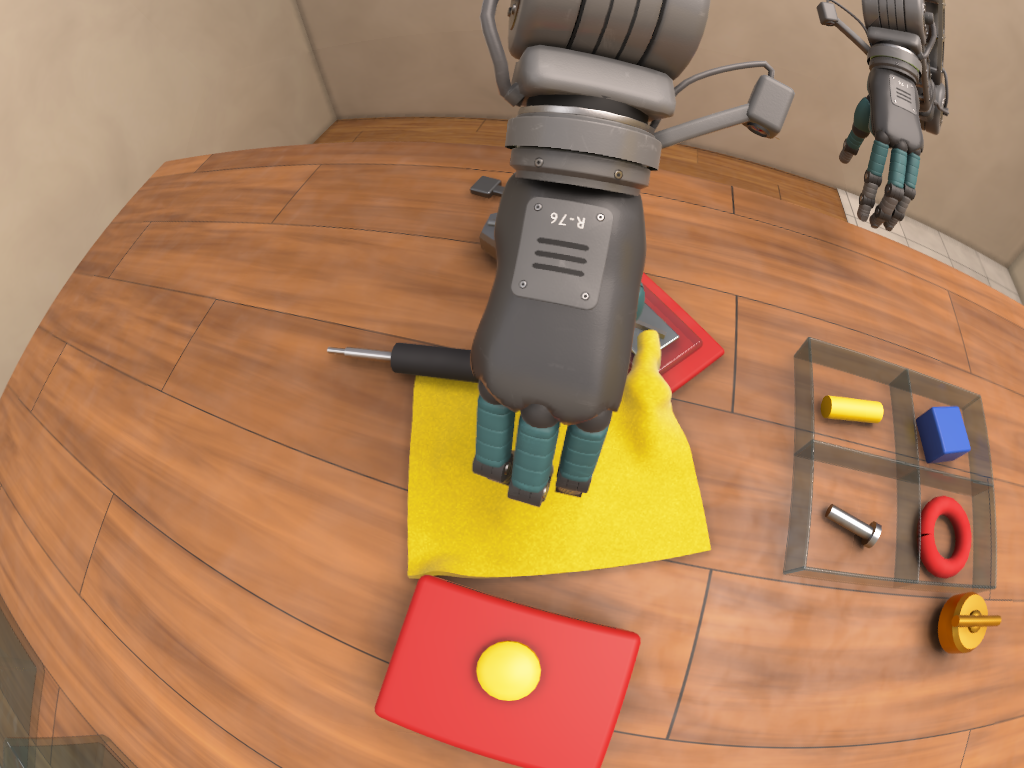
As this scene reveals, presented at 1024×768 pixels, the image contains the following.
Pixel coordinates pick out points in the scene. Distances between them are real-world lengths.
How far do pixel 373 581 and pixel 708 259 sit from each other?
0.429 meters

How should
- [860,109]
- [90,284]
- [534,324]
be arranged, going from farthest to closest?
[90,284] → [860,109] → [534,324]

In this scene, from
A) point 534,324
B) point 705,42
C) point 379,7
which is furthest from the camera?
point 379,7

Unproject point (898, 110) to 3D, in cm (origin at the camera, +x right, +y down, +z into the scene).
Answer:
(38.2, -27.1, 26.9)

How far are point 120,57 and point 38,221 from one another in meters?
0.624

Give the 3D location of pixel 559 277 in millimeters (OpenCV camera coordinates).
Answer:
(18, -40, 166)

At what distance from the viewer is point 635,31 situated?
0.128 metres

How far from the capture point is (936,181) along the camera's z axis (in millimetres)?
1246

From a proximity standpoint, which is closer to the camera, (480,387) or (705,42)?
(480,387)

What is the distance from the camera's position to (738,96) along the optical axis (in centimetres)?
142.0

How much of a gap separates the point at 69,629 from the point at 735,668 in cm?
65.1

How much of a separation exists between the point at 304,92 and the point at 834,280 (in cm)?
239.3

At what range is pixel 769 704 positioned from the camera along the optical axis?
23.1 centimetres

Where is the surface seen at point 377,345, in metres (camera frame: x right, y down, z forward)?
(-0.124, -0.035, 0.402)

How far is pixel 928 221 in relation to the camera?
1.428 metres

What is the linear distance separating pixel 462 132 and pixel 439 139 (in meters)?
0.113

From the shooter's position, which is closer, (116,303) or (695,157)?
(116,303)

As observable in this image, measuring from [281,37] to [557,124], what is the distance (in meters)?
2.306

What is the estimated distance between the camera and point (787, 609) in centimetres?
26.4

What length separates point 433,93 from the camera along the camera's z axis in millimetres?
1846

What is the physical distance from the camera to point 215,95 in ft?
4.273

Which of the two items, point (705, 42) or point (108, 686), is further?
point (705, 42)

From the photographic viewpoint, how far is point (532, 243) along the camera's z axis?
0.167 metres
